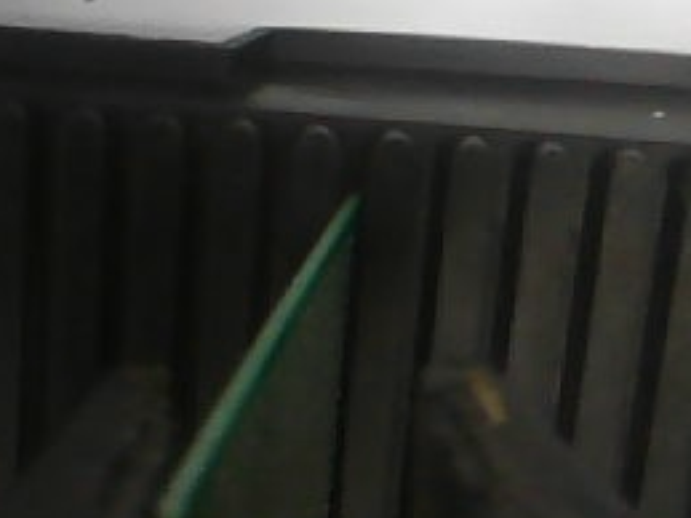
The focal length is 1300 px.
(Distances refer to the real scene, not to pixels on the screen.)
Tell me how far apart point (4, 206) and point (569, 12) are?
0.085 m

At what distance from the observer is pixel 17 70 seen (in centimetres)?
16.4

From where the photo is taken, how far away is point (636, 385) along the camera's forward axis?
6.57 inches

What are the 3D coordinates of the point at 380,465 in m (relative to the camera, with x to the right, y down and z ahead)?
(0.004, 0.026, 0.167)

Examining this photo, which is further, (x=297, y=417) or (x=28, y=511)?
(x=297, y=417)

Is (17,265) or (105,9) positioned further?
(105,9)

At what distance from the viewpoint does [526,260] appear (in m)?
0.160

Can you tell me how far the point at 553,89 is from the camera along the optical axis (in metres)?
0.181

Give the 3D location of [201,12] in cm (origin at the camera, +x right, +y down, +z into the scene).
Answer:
(-2.1, -3.6, 18.7)

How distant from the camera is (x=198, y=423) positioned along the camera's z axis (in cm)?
16.6

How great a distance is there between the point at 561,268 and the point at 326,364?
3.2 centimetres

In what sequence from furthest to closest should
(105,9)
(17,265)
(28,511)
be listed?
(105,9), (17,265), (28,511)

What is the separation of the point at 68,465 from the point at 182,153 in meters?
0.062

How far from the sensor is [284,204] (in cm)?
15.9

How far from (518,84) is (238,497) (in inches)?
3.73

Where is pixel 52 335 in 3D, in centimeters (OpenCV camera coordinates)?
(-3.6, 0.9, 16.1)

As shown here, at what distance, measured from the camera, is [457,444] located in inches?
4.27

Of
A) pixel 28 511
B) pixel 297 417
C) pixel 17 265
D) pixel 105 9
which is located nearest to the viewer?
pixel 28 511

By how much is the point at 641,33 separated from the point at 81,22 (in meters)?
0.081

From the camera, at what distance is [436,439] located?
0.111m

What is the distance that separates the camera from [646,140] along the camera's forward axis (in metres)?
0.159

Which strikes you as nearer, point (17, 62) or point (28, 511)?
point (28, 511)

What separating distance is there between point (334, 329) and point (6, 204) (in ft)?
0.139
